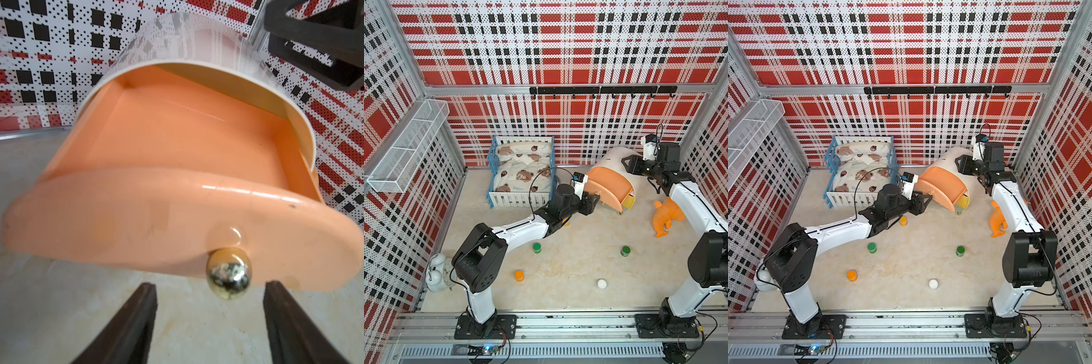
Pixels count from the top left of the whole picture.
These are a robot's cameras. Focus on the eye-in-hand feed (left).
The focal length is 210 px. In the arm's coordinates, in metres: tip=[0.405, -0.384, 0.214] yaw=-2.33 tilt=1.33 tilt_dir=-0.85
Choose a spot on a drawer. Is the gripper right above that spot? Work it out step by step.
Drawer: pixel (181, 218)
Spot straight below the gripper: (208, 294)
Gap right in the image ≈ -0.022 m
Gap up in the image ≈ 0.014 m
Image right, in the arm's axes = (cos(yaw), sin(yaw)) = (cos(-2.33), sin(-2.33)) = (-0.688, -0.725)
Image up, in the arm's axes = (-sin(yaw), cos(yaw)) = (0.725, -0.688)
Move = gap right * image right + gap up * image up = -0.022 * (-0.688, -0.725) + 0.014 * (0.725, -0.688) = (0.025, 0.006) m
Target = tip + move = (0.405, -0.384) + (0.025, 0.006) = (0.430, -0.378) m
Length of the move = sqrt(0.025^2 + 0.006^2) = 0.026 m
Lined up (within 0.02 m)? 0.026 >= 0.02, so no
